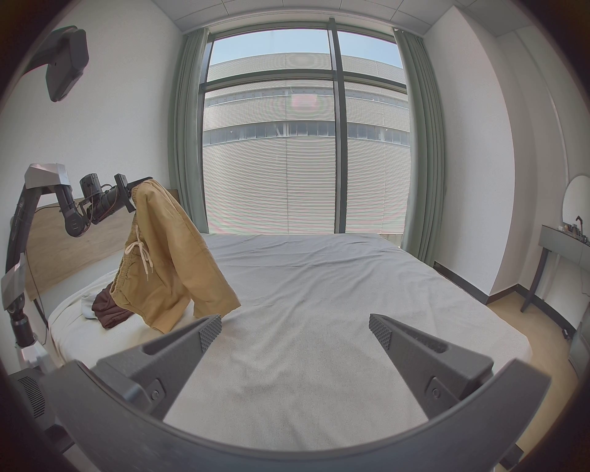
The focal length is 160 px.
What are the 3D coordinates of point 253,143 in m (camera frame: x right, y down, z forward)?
(-0.410, -0.916, 1.418)

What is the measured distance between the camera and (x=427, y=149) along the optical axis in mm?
1155

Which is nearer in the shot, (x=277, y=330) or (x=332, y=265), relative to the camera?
(x=277, y=330)

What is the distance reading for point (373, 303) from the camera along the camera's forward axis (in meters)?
0.51

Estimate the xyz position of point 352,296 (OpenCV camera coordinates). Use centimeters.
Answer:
(22.0, 23.2, 56.3)

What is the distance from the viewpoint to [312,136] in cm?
140.5

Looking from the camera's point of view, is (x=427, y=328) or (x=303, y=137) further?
(x=303, y=137)

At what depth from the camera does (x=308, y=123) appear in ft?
4.50

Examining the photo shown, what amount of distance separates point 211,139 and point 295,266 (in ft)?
5.14

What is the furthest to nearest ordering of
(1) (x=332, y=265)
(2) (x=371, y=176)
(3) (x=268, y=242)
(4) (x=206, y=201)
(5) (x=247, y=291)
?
(4) (x=206, y=201)
(2) (x=371, y=176)
(3) (x=268, y=242)
(1) (x=332, y=265)
(5) (x=247, y=291)

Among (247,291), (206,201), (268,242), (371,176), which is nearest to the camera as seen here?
(247,291)

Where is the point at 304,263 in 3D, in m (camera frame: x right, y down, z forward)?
(0.056, 0.151, 0.859)

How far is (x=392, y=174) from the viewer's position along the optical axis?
1368 millimetres

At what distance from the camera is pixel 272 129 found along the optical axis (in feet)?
4.54

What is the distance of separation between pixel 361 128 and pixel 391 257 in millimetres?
1224

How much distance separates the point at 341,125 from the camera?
4.098ft

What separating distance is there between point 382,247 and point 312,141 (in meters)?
1.17

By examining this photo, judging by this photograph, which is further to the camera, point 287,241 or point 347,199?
point 347,199

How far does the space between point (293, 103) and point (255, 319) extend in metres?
1.81

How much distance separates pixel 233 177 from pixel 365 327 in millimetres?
1623

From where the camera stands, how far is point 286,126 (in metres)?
1.38

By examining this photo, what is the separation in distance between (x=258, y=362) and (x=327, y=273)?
0.51 meters

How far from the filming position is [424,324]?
0.36 m
